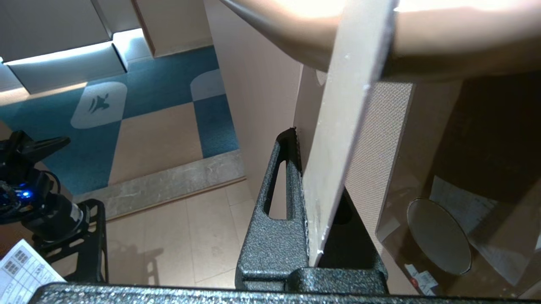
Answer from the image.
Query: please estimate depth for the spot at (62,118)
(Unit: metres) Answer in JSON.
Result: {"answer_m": 2.2}
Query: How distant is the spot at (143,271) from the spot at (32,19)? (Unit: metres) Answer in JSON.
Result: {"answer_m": 2.3}
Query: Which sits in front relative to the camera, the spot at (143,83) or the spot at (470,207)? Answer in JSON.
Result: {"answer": "spot at (470,207)"}
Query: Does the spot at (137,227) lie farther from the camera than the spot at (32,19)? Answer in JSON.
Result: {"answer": false}
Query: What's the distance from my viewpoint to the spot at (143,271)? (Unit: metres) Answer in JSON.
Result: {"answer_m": 1.1}
